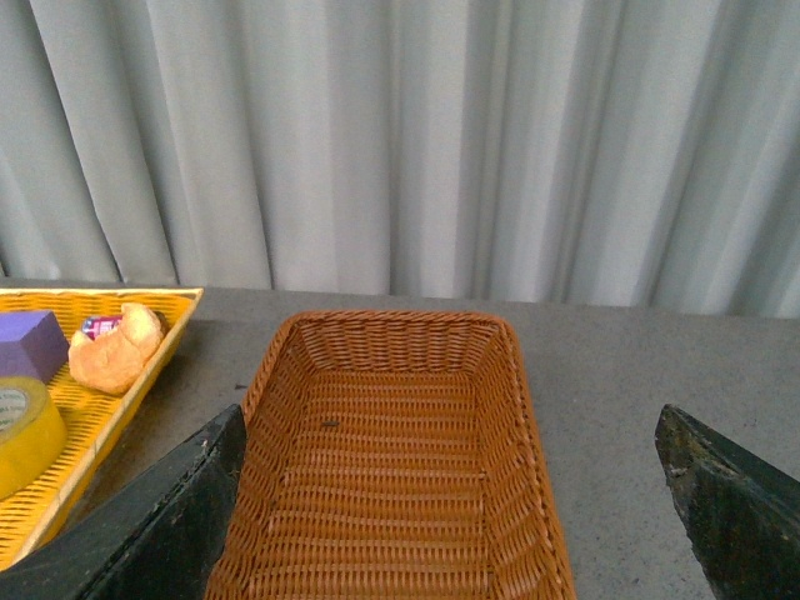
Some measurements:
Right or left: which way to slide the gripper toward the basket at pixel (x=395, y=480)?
left
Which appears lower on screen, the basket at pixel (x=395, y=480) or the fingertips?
the basket at pixel (x=395, y=480)
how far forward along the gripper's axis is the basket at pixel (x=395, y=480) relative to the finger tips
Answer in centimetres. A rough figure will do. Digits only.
21
